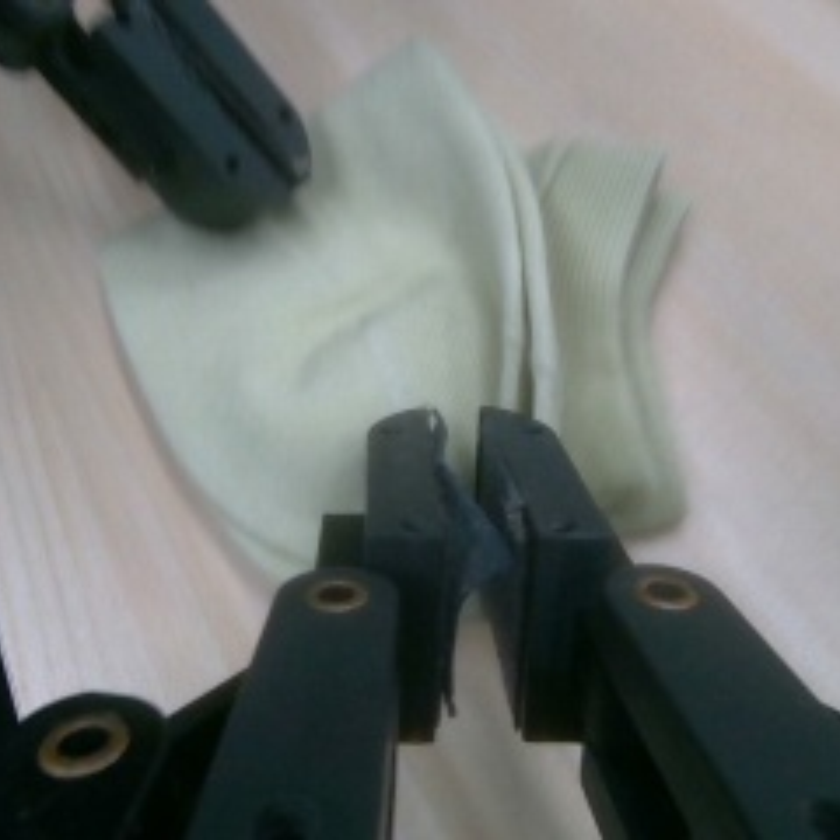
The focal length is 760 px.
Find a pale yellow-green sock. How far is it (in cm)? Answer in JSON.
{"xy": [379, 299], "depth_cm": 14.4}
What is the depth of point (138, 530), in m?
0.134
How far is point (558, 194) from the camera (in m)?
0.150
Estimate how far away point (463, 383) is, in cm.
11.8
